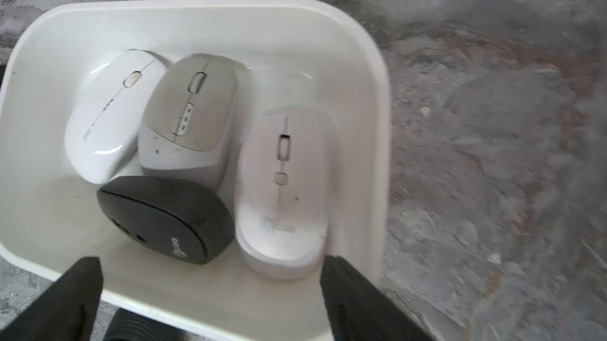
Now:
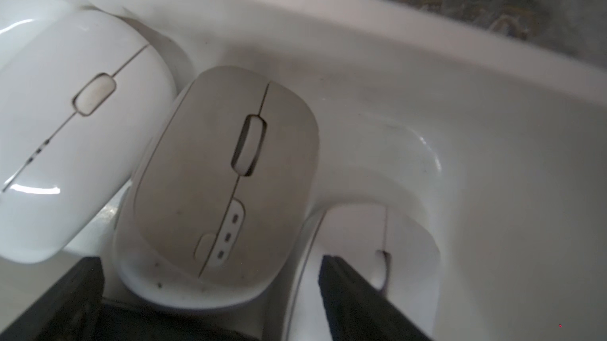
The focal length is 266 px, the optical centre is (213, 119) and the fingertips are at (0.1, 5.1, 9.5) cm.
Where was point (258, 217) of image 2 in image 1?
[202, 111]
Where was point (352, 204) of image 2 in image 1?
[268, 116]
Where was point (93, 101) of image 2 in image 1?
[131, 81]
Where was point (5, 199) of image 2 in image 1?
[92, 129]
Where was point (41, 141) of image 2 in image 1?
[109, 100]
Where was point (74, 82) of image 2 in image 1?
[123, 75]
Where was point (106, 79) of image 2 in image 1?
[137, 73]
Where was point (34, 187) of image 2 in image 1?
[105, 121]
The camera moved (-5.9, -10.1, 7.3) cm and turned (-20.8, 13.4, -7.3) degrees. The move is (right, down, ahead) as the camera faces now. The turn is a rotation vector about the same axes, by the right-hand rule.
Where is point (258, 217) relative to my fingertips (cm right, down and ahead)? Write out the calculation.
In image 1: (202, 111)
Lens distortion: small
Corrected for the turn = (202, 111) rotated by (20.8, -13.4, 7.3) degrees = (142, 0)
Disparity in y = 0 - 217 = -217 px
Pixels from centre = 0 - 119 = -119 px
Depth = (focal length · move down - pixels from centre · move ahead) / disparity = (266 · (-10.1) - (-119) · 7.3) / (-217) = (-2686.6 - (-868.7)) / (-217) = -1817.9 / (-217) = 8.4 cm
Right of the camera ≈ 1.4 cm
Down from the camera ≈ 2.9 cm
Offset = (right, down, depth) - fingertips = (1.4, 2.9, 8.4) - (0.1, 5.1, 9.5) = (1.3, -2.2, -1.1) cm
Between the fingers? no
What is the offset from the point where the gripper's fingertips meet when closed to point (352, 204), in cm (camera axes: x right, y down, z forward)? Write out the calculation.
In image 1: (268, 116)
Lens distortion: small
Corrected for the turn = (268, 116) rotated by (20.8, -13.4, 7.3) degrees = (212, 19)
Disparity in y = 19 - 204 = -185 px
Pixels from centre = 19 - 119 = -100 px
Depth = (focal length · move down - pixels from centre · move ahead) / disparity = (266 · (-10.1) - (-100) · 7.3) / (-185) = (-2686.6 - (-730)) / (-185) = -1956.6 / (-185) = 10.6 cm
Right of the camera ≈ 5.6 cm
Down from the camera ≈ 3.2 cm
Offset = (right, down, depth) - fingertips = (5.6, 3.2, 10.6) - (0.1, 5.1, 9.5) = (5.5, -1.9, 1.1) cm
Between the fingers? no
